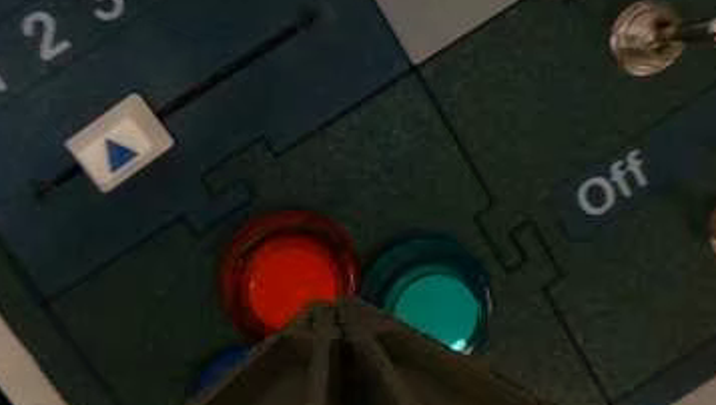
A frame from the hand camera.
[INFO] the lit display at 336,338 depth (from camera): Not in view.
[INFO] measured distance the point at 221,189 to the green button at 430,297: 2.1 inches.
[INFO] depth of the point at 299,173: 7.9 inches.
[INFO] viewer distance to the red button at 287,271: 7.8 inches.
